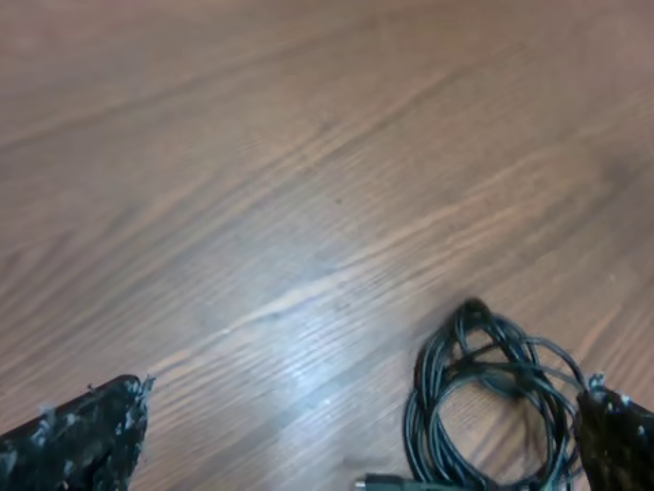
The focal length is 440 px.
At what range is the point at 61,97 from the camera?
38.3 cm

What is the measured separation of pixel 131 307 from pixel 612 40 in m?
0.608

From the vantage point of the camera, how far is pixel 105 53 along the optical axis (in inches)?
15.96

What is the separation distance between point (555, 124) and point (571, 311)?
205mm

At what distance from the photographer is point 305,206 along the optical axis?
37.4 cm

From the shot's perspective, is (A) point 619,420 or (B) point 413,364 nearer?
(A) point 619,420

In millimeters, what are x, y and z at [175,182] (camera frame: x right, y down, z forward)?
(-121, -51, 367)

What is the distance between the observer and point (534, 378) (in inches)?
12.61

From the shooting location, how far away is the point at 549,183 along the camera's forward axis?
419 millimetres

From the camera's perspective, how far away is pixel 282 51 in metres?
0.434

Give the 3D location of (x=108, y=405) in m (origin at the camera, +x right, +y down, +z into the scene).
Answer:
(-0.040, 0.030, 0.085)

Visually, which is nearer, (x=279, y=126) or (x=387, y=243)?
(x=387, y=243)

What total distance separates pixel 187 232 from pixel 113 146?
97mm

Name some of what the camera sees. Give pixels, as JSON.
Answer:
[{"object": "cables", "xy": [488, 396]}]

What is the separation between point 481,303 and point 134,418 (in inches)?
11.93

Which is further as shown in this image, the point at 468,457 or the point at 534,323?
the point at 534,323

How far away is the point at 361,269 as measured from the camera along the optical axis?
359 mm

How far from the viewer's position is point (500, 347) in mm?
335
